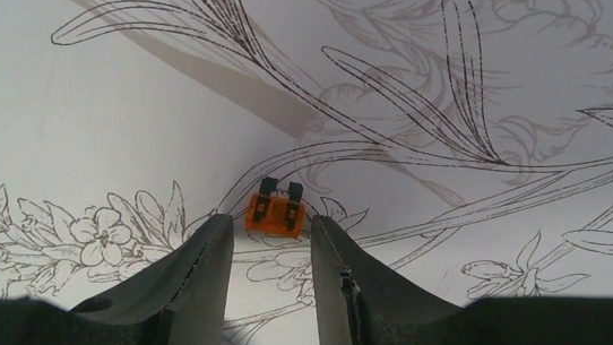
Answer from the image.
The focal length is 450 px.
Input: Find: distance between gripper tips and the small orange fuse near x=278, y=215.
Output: 0.7 centimeters.
